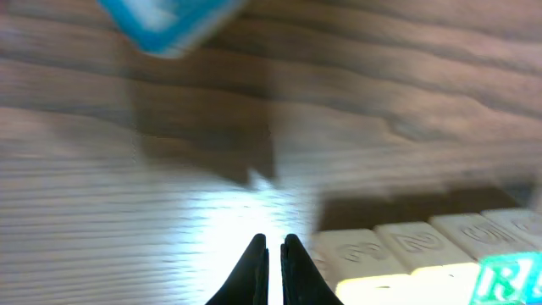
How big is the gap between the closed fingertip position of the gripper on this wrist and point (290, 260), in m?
0.022

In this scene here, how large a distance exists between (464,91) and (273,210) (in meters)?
0.097

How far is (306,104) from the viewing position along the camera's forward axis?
107 mm

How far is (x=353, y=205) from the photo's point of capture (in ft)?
0.414

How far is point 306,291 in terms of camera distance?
5.9 centimetres

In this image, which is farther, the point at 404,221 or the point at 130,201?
the point at 404,221

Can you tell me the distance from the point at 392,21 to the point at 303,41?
35 millimetres

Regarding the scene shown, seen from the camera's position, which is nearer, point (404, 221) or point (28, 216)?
point (28, 216)

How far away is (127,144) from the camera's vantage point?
0.100 m

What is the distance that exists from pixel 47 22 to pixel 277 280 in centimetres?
13.2

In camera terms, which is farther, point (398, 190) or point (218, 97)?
point (398, 190)

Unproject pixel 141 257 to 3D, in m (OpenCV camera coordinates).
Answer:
(-0.055, 0.044, 0.115)

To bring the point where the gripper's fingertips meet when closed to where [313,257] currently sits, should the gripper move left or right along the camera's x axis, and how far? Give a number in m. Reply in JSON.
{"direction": "right", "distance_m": 0.019}

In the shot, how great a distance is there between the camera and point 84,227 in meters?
0.106

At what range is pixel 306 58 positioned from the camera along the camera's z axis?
10.2cm

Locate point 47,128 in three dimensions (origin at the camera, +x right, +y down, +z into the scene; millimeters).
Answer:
(-77, -8, 93)

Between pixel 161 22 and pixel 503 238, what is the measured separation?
0.519 feet

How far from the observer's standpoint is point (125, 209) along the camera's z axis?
0.351ft

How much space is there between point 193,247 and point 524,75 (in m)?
0.164

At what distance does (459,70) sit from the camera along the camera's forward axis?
0.115 m

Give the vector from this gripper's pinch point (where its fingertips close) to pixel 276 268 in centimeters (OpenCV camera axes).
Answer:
(0.3, 2.1, 3.3)

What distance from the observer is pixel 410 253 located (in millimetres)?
112

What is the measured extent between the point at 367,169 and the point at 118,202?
0.339 feet

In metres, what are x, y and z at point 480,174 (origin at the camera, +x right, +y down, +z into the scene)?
(0.103, 0.011, 0.134)

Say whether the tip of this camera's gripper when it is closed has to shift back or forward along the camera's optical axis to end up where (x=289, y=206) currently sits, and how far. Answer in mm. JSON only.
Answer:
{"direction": "forward", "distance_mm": 25}
